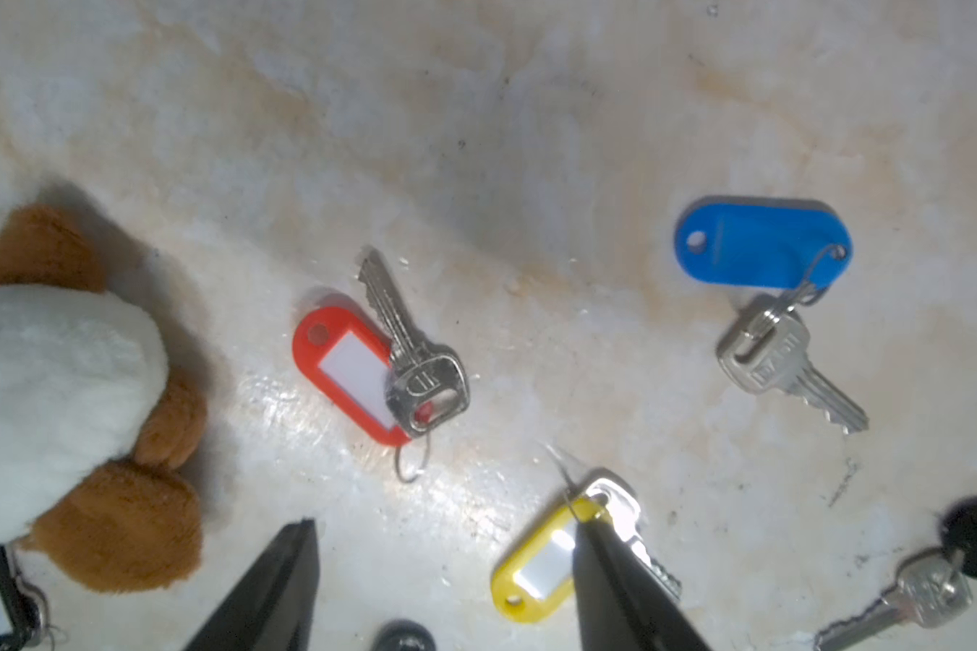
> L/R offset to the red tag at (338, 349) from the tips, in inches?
left: 1.5 inches
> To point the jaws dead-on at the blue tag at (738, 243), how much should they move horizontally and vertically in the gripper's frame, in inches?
right: 3.2 inches; up: 1.2 inches
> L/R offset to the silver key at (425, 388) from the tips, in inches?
left: 0.4 inches
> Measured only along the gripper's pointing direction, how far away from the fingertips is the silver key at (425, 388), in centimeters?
about 5.7 centimeters
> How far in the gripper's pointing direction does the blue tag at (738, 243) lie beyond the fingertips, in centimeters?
about 6.7 centimeters
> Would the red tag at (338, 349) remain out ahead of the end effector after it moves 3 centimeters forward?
yes
